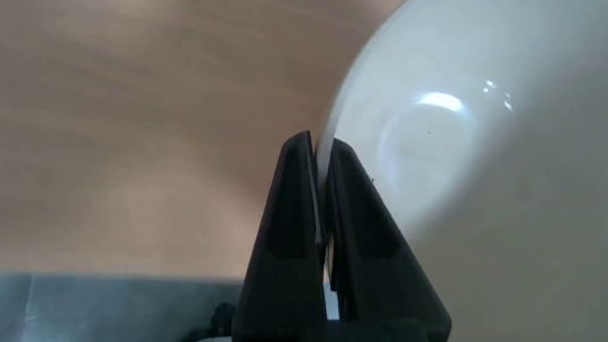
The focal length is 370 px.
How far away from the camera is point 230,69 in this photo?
0.168 m

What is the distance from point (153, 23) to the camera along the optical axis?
156 mm

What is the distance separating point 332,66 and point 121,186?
0.117 m

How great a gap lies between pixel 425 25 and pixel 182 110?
0.102 meters

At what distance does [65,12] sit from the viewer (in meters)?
0.143

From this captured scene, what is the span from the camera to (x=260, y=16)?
17.9cm

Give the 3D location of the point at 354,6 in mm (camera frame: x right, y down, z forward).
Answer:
(28, -93, 205)

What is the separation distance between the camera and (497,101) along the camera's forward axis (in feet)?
0.531

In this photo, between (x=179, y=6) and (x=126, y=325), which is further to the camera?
(x=126, y=325)

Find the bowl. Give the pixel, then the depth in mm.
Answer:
[493, 172], 170 mm

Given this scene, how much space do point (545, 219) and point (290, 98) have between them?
0.127m

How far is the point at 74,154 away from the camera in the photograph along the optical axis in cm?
13.6

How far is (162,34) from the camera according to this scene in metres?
0.157

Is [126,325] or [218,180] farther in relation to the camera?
[126,325]

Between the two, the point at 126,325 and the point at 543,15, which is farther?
the point at 126,325

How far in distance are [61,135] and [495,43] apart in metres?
0.170

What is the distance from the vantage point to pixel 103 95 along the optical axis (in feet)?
0.471

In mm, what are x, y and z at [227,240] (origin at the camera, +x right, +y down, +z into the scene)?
(-32, 29, 154)
